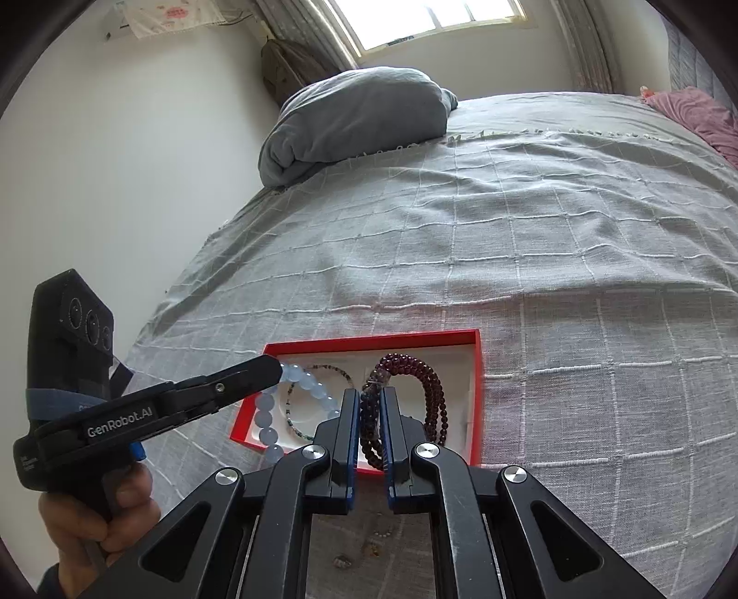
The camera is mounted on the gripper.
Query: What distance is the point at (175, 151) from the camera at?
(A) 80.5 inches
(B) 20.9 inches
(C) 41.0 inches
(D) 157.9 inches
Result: C
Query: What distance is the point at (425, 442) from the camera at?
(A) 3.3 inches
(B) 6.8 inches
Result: A
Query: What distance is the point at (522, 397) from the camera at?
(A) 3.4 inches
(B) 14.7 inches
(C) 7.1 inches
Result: C
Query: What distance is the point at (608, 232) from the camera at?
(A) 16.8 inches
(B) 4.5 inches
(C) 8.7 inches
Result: C
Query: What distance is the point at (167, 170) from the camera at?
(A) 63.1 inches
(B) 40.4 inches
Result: B
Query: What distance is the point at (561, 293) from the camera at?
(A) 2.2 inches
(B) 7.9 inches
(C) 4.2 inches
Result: B
